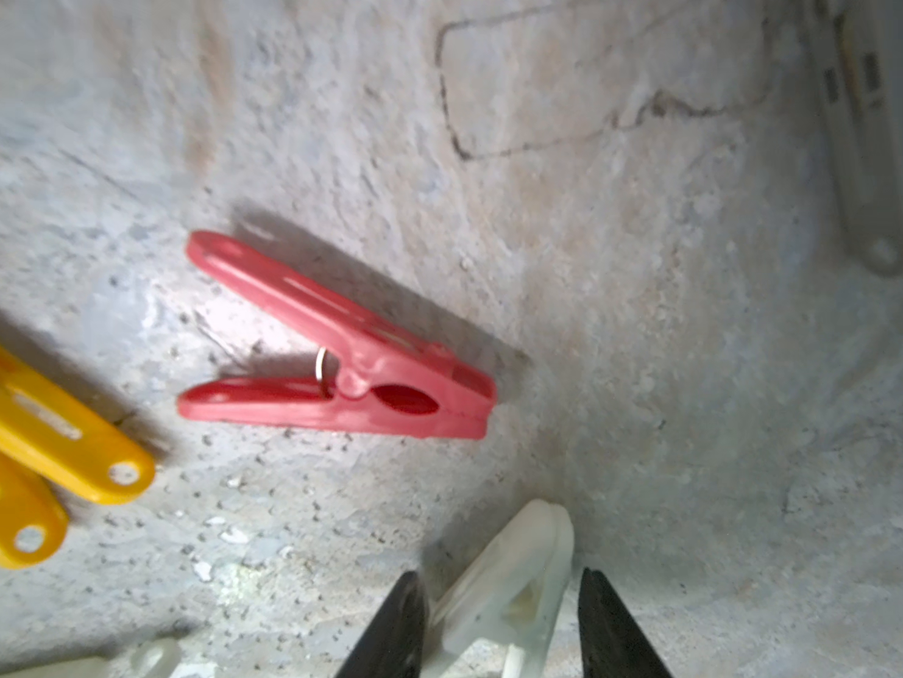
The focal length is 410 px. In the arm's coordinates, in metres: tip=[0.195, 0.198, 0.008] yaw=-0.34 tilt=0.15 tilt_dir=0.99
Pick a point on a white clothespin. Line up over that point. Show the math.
White clothespin: at (512, 594)
Spot straight below the gripper: (494, 596)
Error right in the picture ≈ 0.003 m
Error up in the picture ≈ 0.002 m
Picture right, in the arm's axes = (cos(yaw), sin(yaw)) = (cos(-0.34), sin(-0.34)) = (0.943, -0.333)
Picture up, in the arm's axes = (-sin(yaw), cos(yaw)) = (0.333, 0.943)
Move = error right * picture right + error up * picture up = 0.003 * (0.943, -0.333) + 0.002 * (0.333, 0.943) = (0.003, 0.001) m
Goal = tip + move = (0.195, 0.198) + (0.003, 0.001) = (0.198, 0.199) m
Distance to move = sqrt(0.003^2 + 0.001^2) = 0.003 m
Already lined up (within 0.02 m)? 0.003 < 0.02, so yes
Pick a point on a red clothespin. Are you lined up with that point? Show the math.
Red clothespin: at (354, 373)
Spot straight below the gripper: (494, 596)
Error right in the picture ≈ -0.025 m
Error up in the picture ≈ 0.054 m
Picture right, in the arm's axes = (cos(yaw), sin(yaw)) = (cos(-0.34), sin(-0.34)) = (0.943, -0.333)
Picture up, in the arm's axes = (-sin(yaw), cos(yaw)) = (0.333, 0.943)
Move = error right * picture right + error up * picture up = -0.025 * (0.943, -0.333) + 0.054 * (0.333, 0.943) = (-0.006, 0.059) m
Goal = tip + move = (0.195, 0.198) + (-0.006, 0.059) = (0.189, 0.257) m
Distance to move = sqrt((-0.006)^2 + 0.059^2) = 0.059 m
Lined up (within 0.02 m)? 0.059 >= 0.02, so no
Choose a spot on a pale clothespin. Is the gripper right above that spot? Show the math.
Pale clothespin: at (866, 127)
Spot straight below the gripper: (494, 596)
Error right in the picture ≈ 0.061 m
Error up in the picture ≈ 0.092 m
Picture right, in the arm's axes = (cos(yaw), sin(yaw)) = (cos(-0.34), sin(-0.34)) = (0.943, -0.333)
Picture up, in the arm's axes = (-sin(yaw), cos(yaw)) = (0.333, 0.943)
Move = error right * picture right + error up * picture up = 0.061 * (0.943, -0.333) + 0.092 * (0.333, 0.943) = (0.088, 0.066) m
Goal = tip + move = (0.195, 0.198) + (0.088, 0.066) = (0.283, 0.264) m
Distance to move = sqrt(0.088^2 + 0.066^2) = 0.110 m
Lined up (within 0.02 m)? 0.110 >= 0.02, so no
